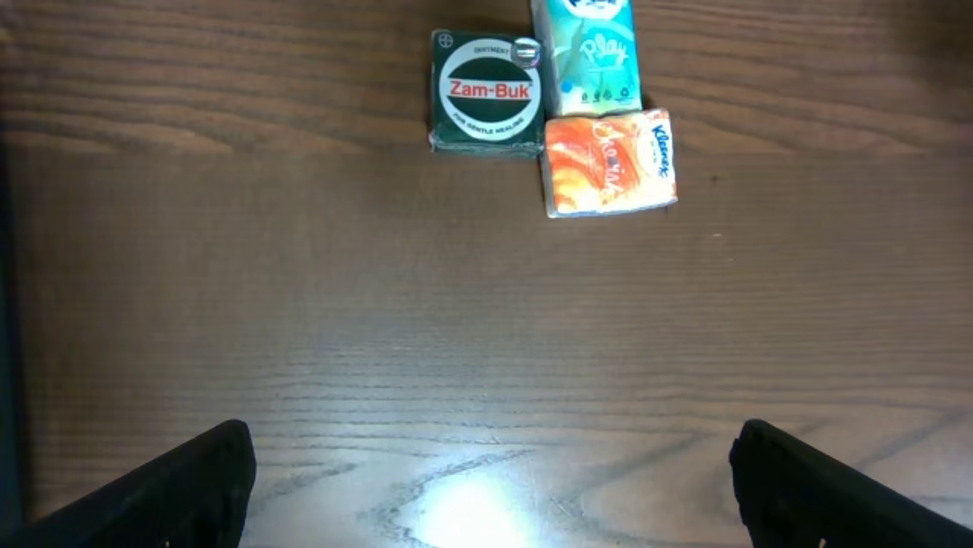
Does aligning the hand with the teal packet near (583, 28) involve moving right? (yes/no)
yes
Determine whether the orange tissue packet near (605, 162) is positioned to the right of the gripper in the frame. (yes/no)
yes
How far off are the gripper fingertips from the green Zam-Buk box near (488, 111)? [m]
0.21 m
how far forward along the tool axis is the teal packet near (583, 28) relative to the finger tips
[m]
0.23 m
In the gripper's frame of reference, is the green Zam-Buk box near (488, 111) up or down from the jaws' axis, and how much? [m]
up by 0.03 m
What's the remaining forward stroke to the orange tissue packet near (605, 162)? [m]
0.20 m
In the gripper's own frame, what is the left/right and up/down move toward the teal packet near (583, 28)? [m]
right by 0.05 m, up by 0.08 m
